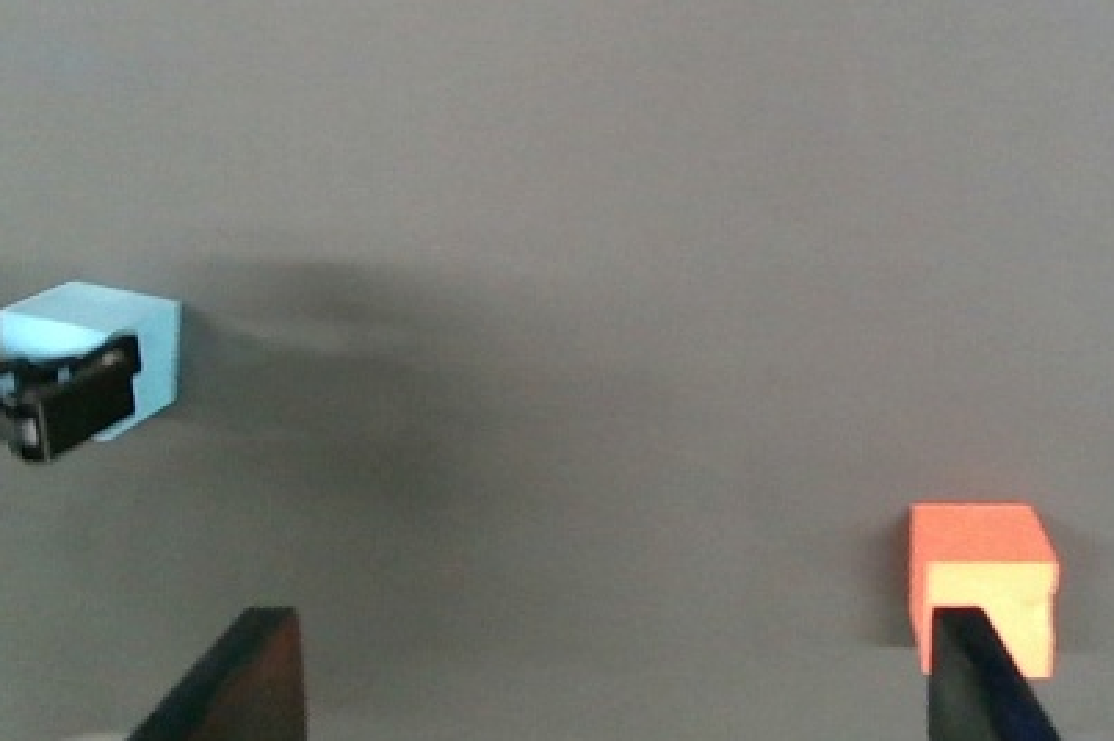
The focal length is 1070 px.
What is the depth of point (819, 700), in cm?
60.0
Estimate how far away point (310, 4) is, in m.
0.534
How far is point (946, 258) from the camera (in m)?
0.533
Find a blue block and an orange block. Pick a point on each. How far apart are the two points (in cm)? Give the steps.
Blue block: pixel (70, 319), depth ≈ 53.5 cm
Orange block: pixel (979, 554), depth ≈ 52.0 cm
Offset across the image ≈ 46.6 cm
Depth offset = 53.5 - 52.0 = 1.5 cm
Distance = √(offset across the image² + depth offset²) = √(46.6² + 1.5²) = 46.6 cm
